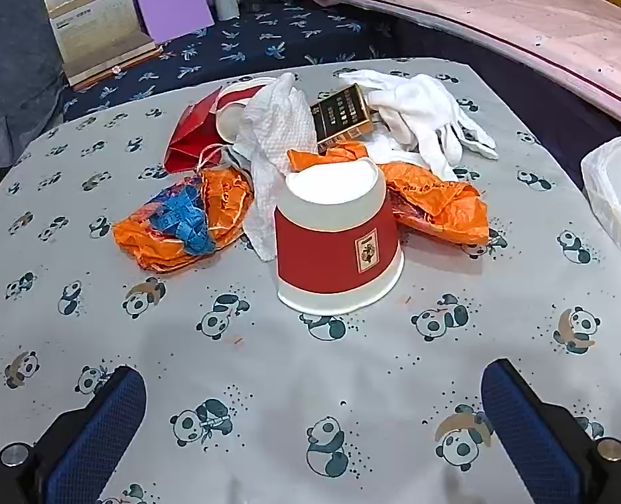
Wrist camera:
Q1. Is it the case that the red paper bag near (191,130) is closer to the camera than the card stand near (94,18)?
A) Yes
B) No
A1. A) Yes

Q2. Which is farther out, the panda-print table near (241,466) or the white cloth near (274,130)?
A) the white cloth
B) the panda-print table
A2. A) the white cloth

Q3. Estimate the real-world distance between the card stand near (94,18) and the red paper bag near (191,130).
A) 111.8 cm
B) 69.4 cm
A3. B) 69.4 cm

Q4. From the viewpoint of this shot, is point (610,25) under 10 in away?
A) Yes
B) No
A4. B) No

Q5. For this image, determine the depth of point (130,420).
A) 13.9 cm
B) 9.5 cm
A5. B) 9.5 cm

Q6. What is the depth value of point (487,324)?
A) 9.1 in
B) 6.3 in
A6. A) 9.1 in

